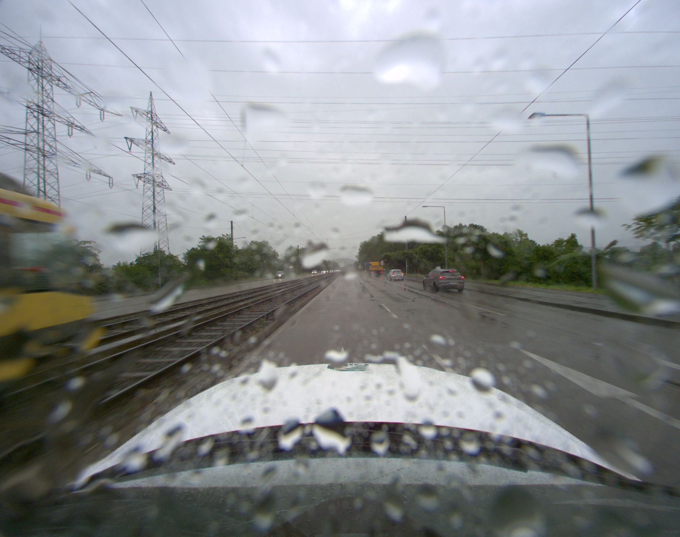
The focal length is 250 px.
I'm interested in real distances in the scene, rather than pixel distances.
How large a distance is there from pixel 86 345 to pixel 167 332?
5.11ft

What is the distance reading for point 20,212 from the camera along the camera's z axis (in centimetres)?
427

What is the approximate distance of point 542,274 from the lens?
67.9 feet

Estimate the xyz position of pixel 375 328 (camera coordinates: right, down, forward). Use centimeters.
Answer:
(77, 154, 643)

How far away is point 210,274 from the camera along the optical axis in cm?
3995

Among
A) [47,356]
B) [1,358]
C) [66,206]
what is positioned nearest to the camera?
[1,358]

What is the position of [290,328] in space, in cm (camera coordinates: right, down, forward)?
(-146, 161, 676)

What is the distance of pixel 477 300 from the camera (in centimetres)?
1135

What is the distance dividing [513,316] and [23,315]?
11075 millimetres

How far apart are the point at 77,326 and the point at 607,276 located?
80.4 ft

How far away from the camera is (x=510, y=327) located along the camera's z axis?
252 inches

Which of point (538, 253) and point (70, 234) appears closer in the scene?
point (70, 234)

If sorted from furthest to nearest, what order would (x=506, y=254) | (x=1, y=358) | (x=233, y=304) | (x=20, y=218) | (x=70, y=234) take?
(x=506, y=254), (x=233, y=304), (x=70, y=234), (x=20, y=218), (x=1, y=358)

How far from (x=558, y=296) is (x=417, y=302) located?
6.30 metres

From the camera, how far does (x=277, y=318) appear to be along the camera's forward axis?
8.52 metres

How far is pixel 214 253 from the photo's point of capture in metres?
40.5

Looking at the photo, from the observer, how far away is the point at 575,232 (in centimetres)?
2160

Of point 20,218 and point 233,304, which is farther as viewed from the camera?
point 233,304

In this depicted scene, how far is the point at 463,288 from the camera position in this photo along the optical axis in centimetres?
1478

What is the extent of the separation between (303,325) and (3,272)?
541cm

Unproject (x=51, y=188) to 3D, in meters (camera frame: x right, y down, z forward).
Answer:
(-5.76, -1.51, 5.00)

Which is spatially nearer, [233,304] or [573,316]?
[573,316]

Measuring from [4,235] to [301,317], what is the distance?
6.15 metres
